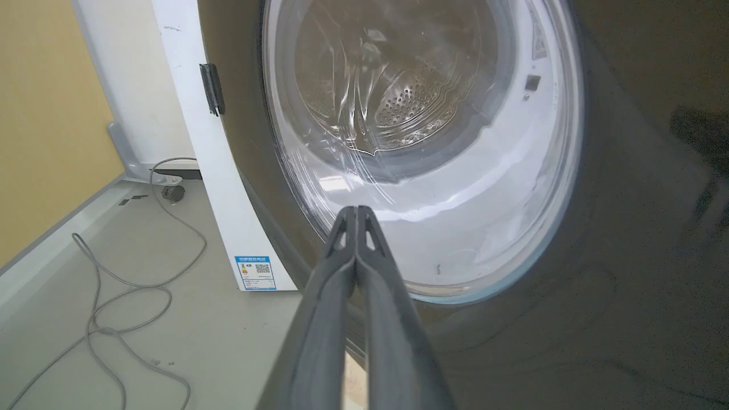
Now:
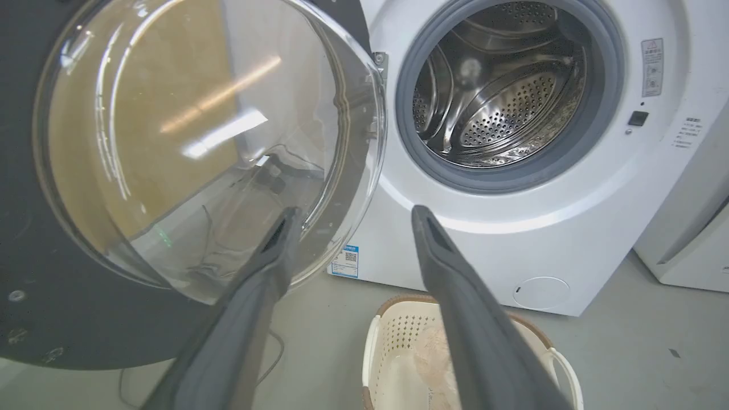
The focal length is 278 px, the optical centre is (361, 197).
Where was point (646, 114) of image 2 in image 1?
[538, 77]
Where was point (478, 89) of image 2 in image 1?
[384, 65]
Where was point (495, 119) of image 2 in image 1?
[406, 96]
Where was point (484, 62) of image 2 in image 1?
[385, 36]
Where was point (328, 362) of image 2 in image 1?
[249, 393]
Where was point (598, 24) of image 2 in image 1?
out of view
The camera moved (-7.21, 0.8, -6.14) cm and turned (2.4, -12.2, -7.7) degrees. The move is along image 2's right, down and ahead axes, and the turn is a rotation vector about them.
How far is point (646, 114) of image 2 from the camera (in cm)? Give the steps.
In image 1: (538, 77)
Lens distortion: too large to triangulate
Depth ≈ 39.6 cm
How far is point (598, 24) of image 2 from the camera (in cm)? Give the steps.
In image 1: out of view, so can't triangulate
Depth ≈ 35.4 cm
